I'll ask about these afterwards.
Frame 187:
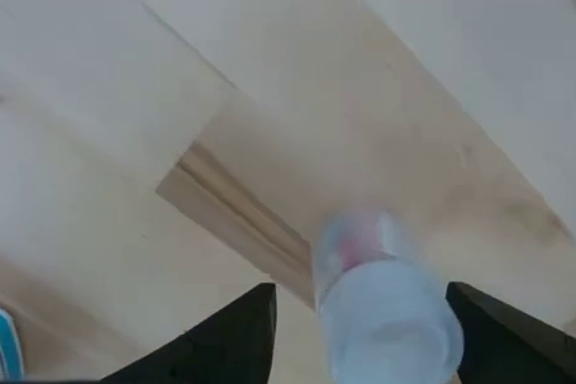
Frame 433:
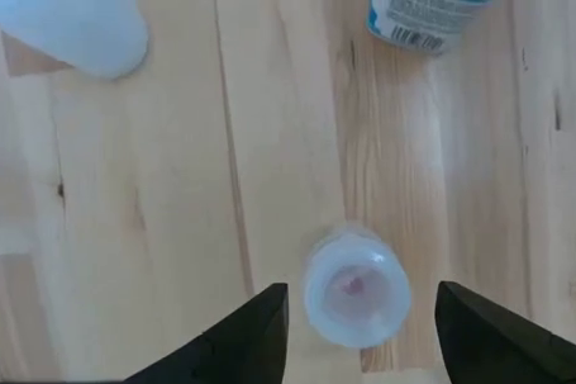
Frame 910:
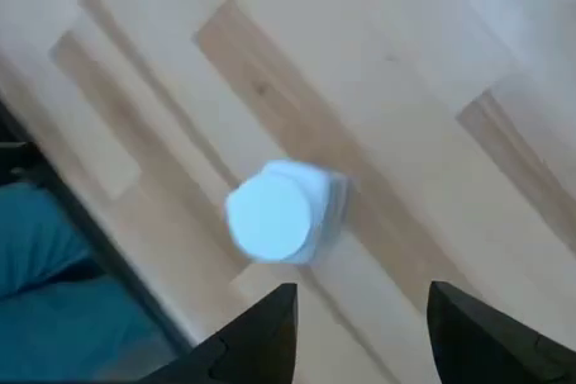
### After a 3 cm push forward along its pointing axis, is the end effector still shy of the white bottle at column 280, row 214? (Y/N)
Y

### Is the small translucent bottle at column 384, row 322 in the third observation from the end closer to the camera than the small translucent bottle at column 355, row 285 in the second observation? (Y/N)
Y

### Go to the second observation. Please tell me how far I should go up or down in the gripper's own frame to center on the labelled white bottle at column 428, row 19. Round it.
7 cm up

